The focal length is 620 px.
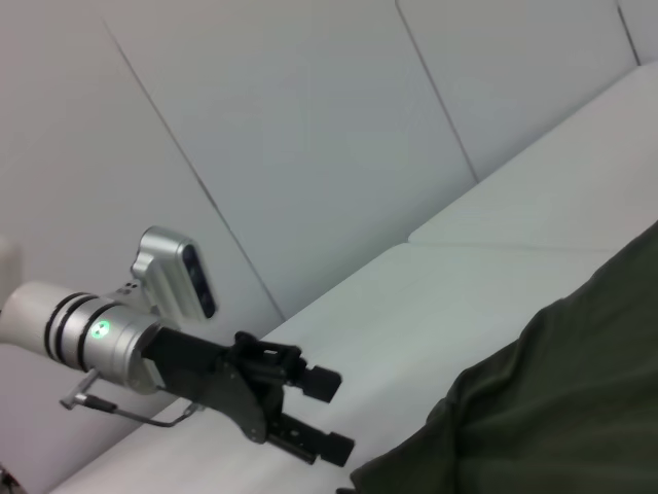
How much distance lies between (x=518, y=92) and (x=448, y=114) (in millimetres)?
137

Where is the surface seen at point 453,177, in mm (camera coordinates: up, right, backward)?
(115, 192, -1008)

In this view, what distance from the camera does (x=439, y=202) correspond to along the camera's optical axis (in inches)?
39.33

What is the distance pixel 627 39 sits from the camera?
1113 mm

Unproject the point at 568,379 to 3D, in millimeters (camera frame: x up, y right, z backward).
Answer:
(-91, 161, -436)

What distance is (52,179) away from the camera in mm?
783

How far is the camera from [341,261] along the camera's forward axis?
948 millimetres

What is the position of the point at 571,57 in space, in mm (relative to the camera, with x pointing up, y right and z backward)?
(326, 402, -1072)

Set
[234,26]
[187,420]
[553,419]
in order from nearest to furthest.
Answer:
1. [553,419]
2. [187,420]
3. [234,26]

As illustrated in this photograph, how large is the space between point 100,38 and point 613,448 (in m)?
0.740

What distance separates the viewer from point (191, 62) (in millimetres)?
849

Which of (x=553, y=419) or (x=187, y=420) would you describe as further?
(x=187, y=420)

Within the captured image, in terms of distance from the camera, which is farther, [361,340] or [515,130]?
[515,130]

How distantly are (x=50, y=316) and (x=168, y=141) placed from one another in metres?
0.436

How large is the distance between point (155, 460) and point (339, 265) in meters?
0.394

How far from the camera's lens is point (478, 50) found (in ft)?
3.288

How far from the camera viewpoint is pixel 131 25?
815mm

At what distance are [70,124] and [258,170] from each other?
0.819 feet

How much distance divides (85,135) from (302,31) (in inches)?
13.20

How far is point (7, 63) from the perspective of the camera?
2.479 feet

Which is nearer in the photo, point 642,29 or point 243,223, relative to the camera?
point 243,223

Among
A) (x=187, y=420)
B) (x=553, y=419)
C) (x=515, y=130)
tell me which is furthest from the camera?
(x=515, y=130)

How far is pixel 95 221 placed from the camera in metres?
0.807
